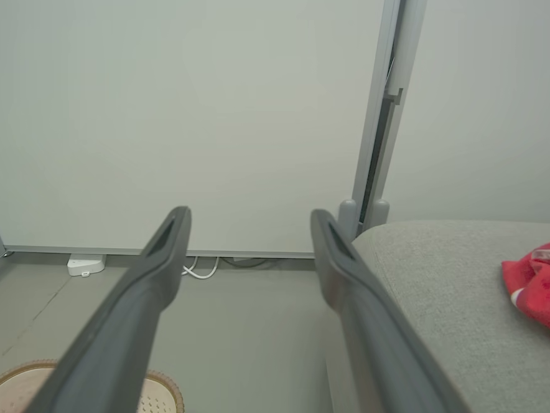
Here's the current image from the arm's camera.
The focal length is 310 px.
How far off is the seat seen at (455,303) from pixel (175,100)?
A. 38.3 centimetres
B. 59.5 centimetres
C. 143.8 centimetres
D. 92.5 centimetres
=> B. 59.5 centimetres
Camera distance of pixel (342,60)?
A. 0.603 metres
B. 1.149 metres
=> A. 0.603 metres
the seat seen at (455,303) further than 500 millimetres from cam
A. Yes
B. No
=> B. No
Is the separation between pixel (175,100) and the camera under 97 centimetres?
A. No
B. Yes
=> B. Yes
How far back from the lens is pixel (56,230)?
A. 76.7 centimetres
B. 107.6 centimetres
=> A. 76.7 centimetres
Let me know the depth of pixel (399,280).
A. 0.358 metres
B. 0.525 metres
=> A. 0.358 metres
